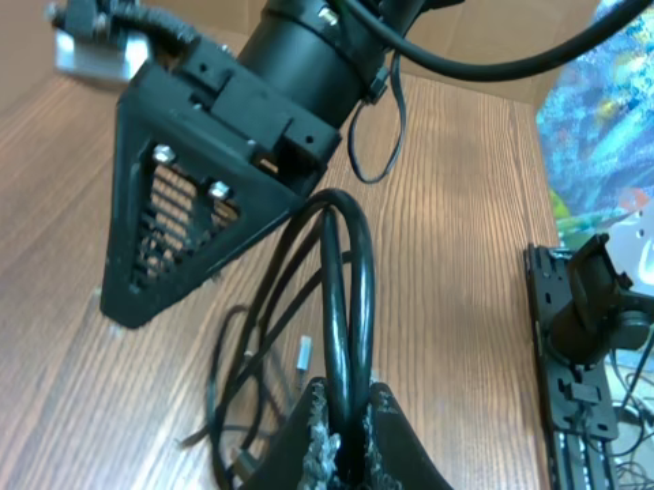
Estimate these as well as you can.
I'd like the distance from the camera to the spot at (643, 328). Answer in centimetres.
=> approx. 35.4 cm
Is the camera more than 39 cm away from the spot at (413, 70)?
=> yep
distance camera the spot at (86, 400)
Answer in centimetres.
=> approx. 40.9 cm
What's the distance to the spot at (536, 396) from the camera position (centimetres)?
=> approx. 45.6 cm
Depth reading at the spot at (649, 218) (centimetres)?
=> approx. 32.7 cm
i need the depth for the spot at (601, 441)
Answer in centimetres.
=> approx. 41.4 cm
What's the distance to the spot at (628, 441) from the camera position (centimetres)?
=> approx. 125.8 cm
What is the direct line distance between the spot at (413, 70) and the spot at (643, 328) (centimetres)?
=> approx. 63.7 cm
